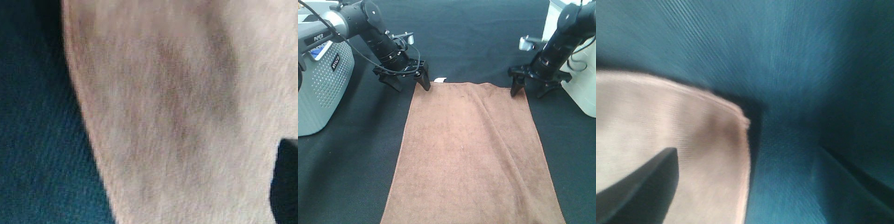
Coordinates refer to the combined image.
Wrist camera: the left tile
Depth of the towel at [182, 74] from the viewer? 14.8 cm
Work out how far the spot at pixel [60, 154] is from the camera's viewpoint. 13.9 cm
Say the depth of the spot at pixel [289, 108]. 16.8 cm
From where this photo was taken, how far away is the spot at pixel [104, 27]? 13.4 cm
